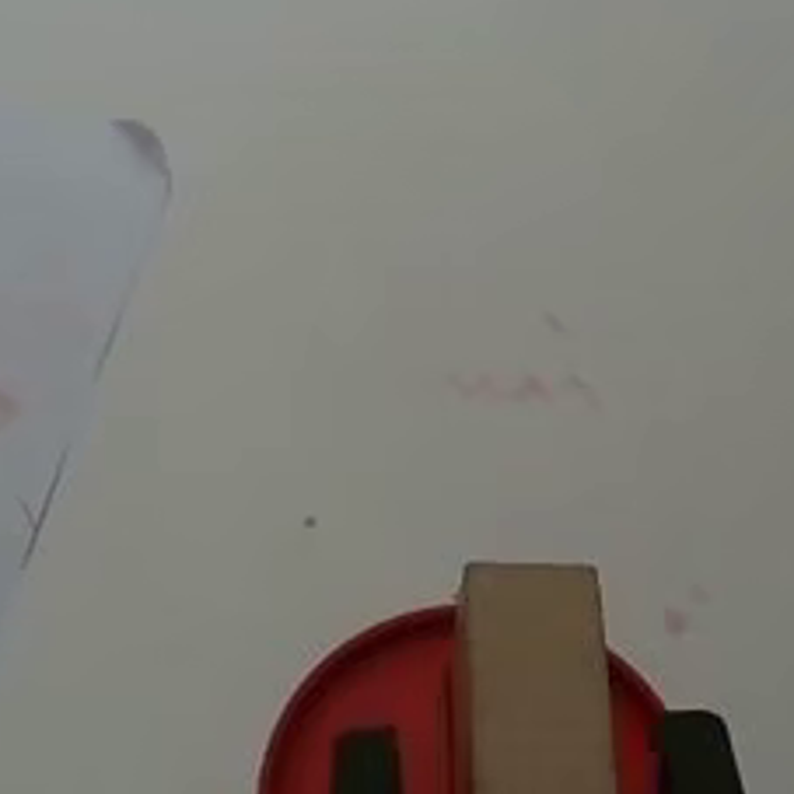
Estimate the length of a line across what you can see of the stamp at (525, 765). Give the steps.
Real size ≈ 1.7 cm
Edge pixels: (471, 766), (614, 764)
Size in the image = √((614 − 471)² + (766 − 764)²) = 143 px
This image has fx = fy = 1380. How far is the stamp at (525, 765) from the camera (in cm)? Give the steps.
Distance = focal length × real size ÷ size in the image = 1380 × 1.7 ÷ 143 = 16.4 cm
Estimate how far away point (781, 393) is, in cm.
25.8
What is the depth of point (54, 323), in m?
0.254
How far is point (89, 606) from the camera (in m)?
0.222
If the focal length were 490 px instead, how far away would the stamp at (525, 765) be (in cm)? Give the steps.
Distance = focal length × real size ÷ size in the image = 490 × 1.7 ÷ 143 = 5.8 cm
